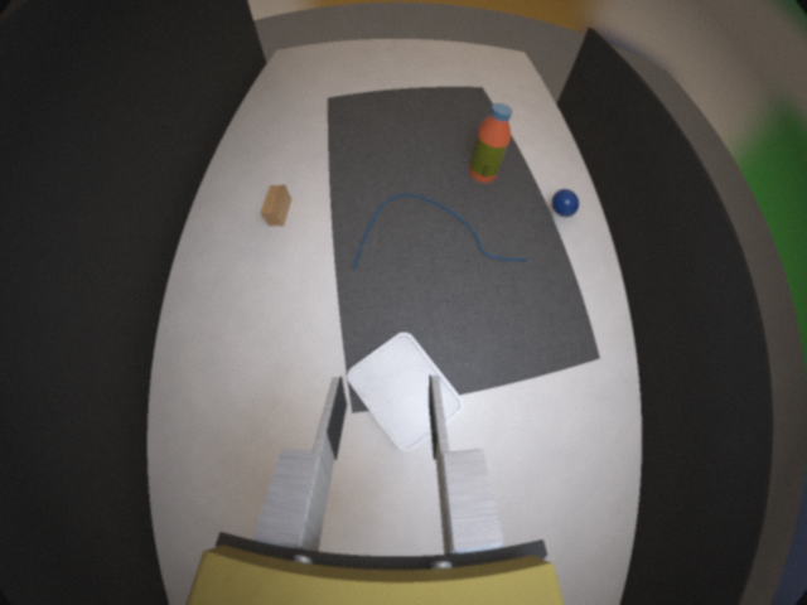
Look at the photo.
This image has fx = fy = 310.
Are your fingers closer to the block at pixel (276, 206) or the tray at pixel (401, 390)? Tell me briefly. closer: the tray
Are your fingers closer to the point at (242, 432) or the ball at pixel (565, 203)? Tell me briefly. closer: the point at (242, 432)
How far should I advance the hand so its fingertips are level with the bottle at pixel (491, 144), in centimeters? Tell me briefly. Roughly 36.1cm ahead of the tips.
Give me the side offset to the bottle at pixel (491, 144), measured from the fingertips. Answer in centimeters. Tell me briefly. About 14.0cm right.
Is the point at (242, 252) on the gripper's right or left side? Tell me briefly. Left, judging by the image.
I'd like to know the vertical offset, gripper frame, from my fingers' line to the bottle at pixel (491, 144). Answer in centimeters. Tell me briefly. 13.1cm up in the tool frame.
